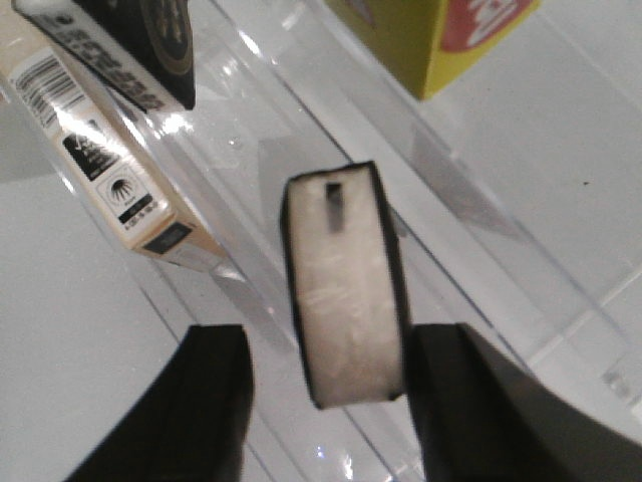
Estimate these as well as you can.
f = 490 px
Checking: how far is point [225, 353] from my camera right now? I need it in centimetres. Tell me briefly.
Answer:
From where the picture was taken, point [225, 353] is about 9.9 cm away.
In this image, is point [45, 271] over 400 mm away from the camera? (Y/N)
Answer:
N.
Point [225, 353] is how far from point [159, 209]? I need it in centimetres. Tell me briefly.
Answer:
The straight-line distance between point [159, 209] and point [225, 353] is 10.0 cm.
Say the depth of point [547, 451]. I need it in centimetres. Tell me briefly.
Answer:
Seen from the camera, point [547, 451] lies at a depth of 6.8 cm.
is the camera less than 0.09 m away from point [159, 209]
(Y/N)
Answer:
N.
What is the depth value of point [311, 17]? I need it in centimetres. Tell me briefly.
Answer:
From where the picture was taken, point [311, 17] is about 29.0 cm away.
